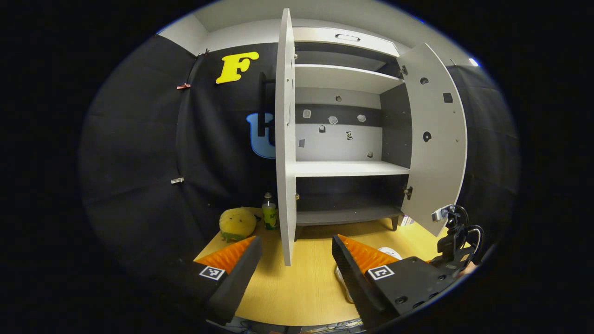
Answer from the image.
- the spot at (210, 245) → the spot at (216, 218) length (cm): 49.6
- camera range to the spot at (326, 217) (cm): 51.3
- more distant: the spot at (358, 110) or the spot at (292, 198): spot at (358, 110)
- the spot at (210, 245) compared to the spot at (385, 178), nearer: spot at (210, 245)
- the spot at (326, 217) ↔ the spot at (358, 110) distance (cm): 62.2
